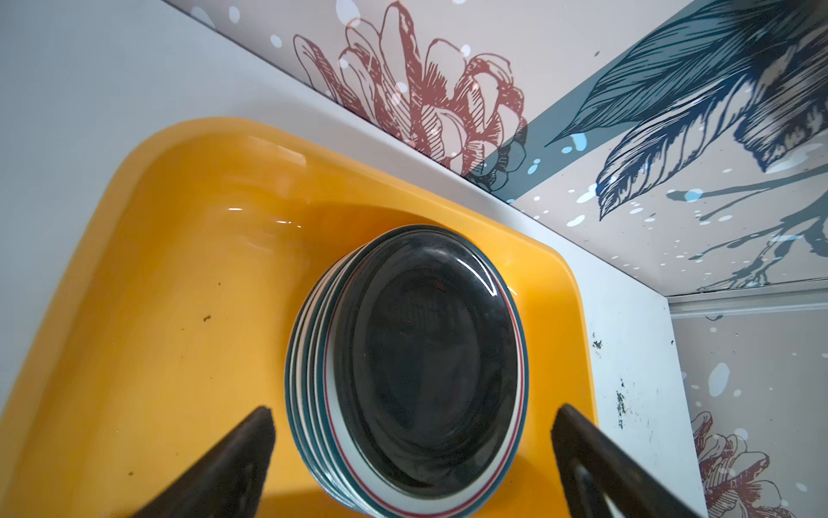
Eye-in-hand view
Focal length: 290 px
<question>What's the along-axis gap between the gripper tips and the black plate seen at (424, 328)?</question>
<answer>The approach depth from the fingertips to the black plate seen at (424, 328) is about 9.3 centimetres.</answer>
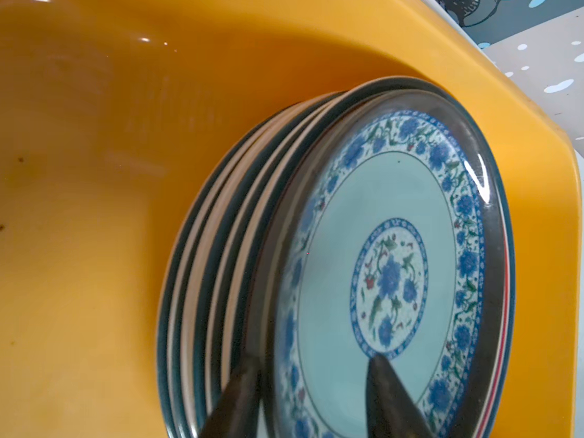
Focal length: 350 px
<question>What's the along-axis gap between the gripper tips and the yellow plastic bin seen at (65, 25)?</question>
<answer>The approach depth from the fingertips to the yellow plastic bin seen at (65, 25) is about 6.0 centimetres.</answer>
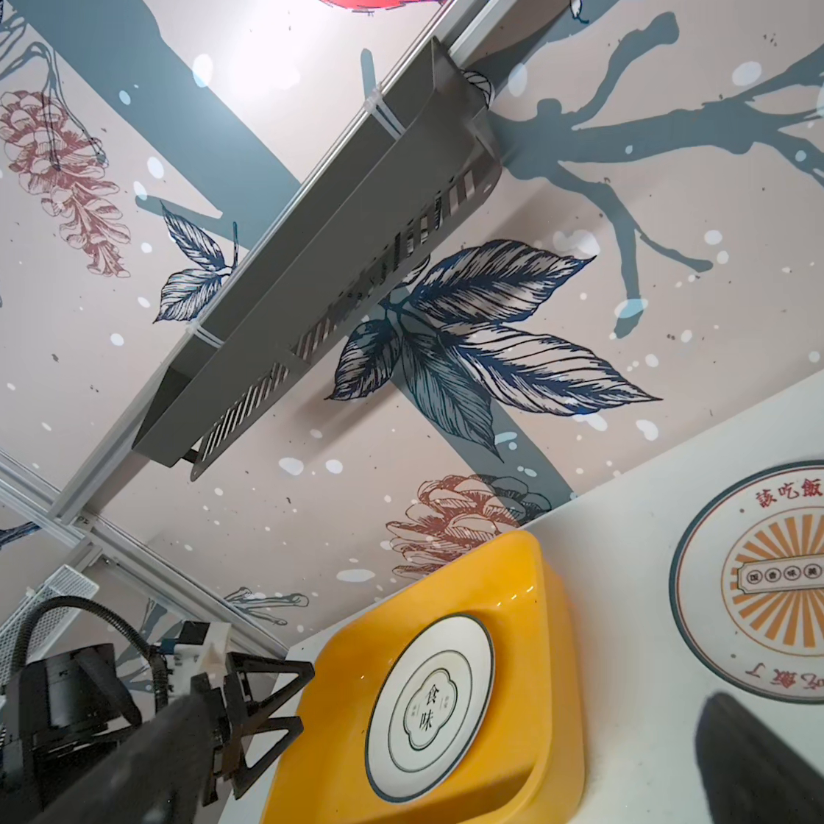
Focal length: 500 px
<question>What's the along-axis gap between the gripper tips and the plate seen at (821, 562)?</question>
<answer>The approach depth from the fingertips to the plate seen at (821, 562) is about 21.0 centimetres.</answer>
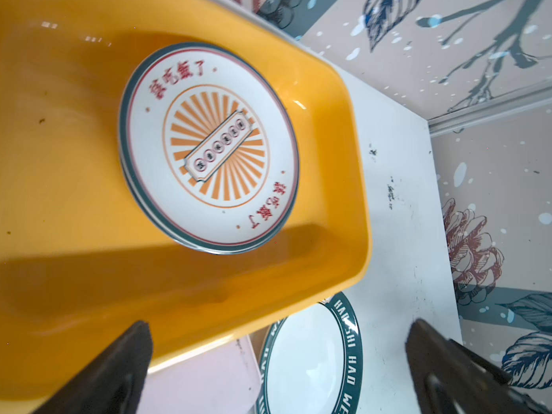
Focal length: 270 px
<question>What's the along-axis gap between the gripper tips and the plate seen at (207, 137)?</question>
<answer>The approach depth from the fingertips to the plate seen at (207, 137) is about 17.5 centimetres.</answer>
